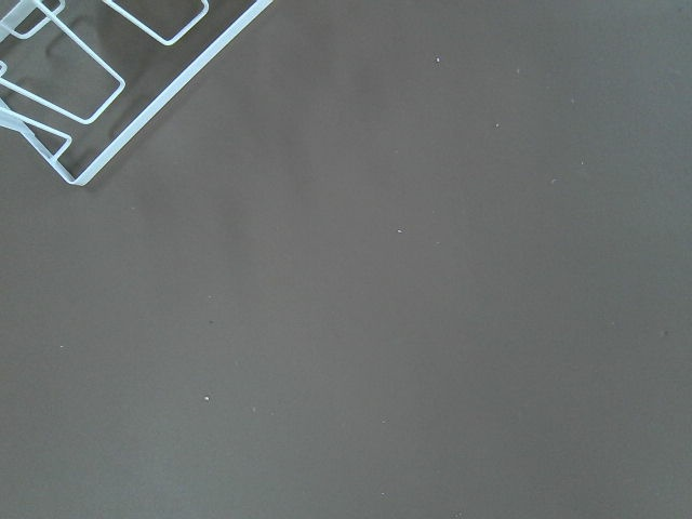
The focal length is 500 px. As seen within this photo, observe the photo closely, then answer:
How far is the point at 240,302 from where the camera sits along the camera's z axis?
0.389 m

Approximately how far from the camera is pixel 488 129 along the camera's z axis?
0.376 meters

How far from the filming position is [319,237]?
385mm

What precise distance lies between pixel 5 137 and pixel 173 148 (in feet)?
0.443

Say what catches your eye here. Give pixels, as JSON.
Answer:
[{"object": "wire rack", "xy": [97, 75]}]

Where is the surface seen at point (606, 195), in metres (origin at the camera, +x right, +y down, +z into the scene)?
(0.193, -0.050, 0.374)

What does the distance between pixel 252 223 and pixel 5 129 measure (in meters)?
0.209

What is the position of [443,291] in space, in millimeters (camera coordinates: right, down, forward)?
(74, 22, 382)

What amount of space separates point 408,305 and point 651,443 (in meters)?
0.211

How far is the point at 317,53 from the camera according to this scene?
380 mm

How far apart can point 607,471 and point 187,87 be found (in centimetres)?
43.4

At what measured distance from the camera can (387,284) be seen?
384 mm

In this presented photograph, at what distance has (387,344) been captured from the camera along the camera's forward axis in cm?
38.5

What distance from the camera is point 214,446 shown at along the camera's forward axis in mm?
394

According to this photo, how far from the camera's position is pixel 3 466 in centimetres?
40.2
